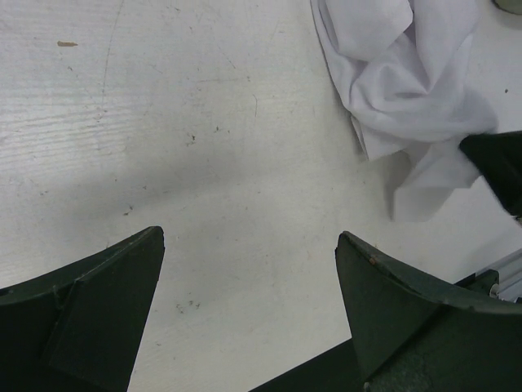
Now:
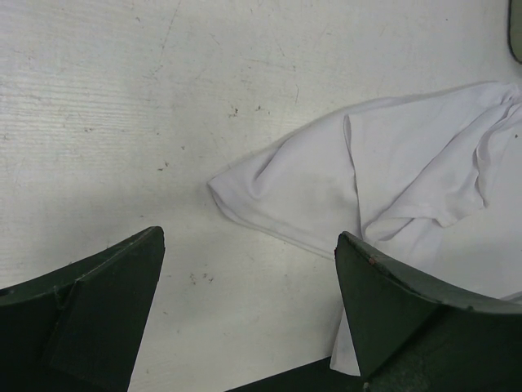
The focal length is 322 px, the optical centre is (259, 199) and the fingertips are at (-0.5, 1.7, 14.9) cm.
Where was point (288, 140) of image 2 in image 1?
[254, 154]
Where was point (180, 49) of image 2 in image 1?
[122, 88]
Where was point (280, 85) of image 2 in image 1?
[236, 100]
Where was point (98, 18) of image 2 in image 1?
[27, 77]
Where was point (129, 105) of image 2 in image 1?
[79, 160]
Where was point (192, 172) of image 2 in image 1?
[158, 210]
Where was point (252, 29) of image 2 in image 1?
[195, 48]
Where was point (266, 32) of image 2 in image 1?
[211, 47]
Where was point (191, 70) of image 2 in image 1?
[137, 108]
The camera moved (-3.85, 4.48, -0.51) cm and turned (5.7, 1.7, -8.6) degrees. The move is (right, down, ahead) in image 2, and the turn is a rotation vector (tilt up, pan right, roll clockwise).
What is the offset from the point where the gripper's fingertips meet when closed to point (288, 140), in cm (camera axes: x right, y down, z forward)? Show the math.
Match in image 1: (254, 154)
Lens distortion: small
Corrected for the turn = (254, 154) rotated by (-5.7, -1.7, 8.6) degrees = (249, 185)
Shift in y = 185 - 140 = 45 px
Pixels from centre = 185 - 199 = -14 px
Depth = (focal length × move down - pixels from centre × move ahead) / shift = (322 × 4.48 - (-14) × (-0.51)) / 45 = (1442.56 - 7.14) / 45 = 1435.42 / 45 = 31.9 cm
Right of the camera = (x - centre x) × depth / focal length = (288 - 259) × 31.9 / 322 = 2.9 cm
Down from the camera = (y - centre y) × depth / focal length = (140 - 199) × 31.9 / 322 = -5.8 cm
From the fingertips = (right, down, depth) - fingertips = (2.9, -5.8, 31.9) - (-0.5, 1.7, 14.9) = (3.4, -7.5, 17.0) cm
If I closed now, would that point be between the fingertips? no
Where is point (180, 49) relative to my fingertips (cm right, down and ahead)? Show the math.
Match in image 1: (122, 88)
Lens distortion: small
Corrected for the turn = (122, 88) rotated by (-5.7, -1.7, 8.6) degrees = (131, 102)
Shift in y = 102 - 49 = 53 px
Pixels from centre = 102 - 199 = -97 px
Depth = (focal length × move down - pixels from centre × move ahead) / shift = (322 × 4.48 - (-97) × (-0.51)) / 53 = (1442.56 - 49.47) / 53 = 1393.09 / 53 = 26.3 cm
Right of the camera = (x - centre x) × depth / focal length = (180 - 259) × 26.3 / 322 = -6.5 cm
Down from the camera = (y - centre y) × depth / focal length = (49 - 199) × 26.3 / 322 = -12.3 cm
From the fingertips = (right, down, depth) - fingertips = (-6.5, -12.3, 26.3) - (-0.5, 1.7, 14.9) = (-6.0, -14.0, 11.4) cm
If I closed now, would that point be between the fingertips? no
